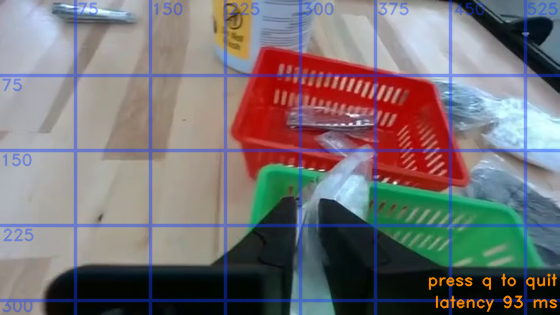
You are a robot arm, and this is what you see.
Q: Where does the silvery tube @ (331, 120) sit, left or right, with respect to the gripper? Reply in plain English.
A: For the silvery tube @ (331, 120), it's right.
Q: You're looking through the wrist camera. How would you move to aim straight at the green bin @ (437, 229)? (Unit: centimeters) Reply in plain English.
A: Shift 9.1 cm to the right and 5.1 cm down.
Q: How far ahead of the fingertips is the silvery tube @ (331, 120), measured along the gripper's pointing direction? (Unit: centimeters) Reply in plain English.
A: Still 16.2 cm.
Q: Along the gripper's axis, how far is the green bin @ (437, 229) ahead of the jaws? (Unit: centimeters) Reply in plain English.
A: Around 5.8 cm to go.
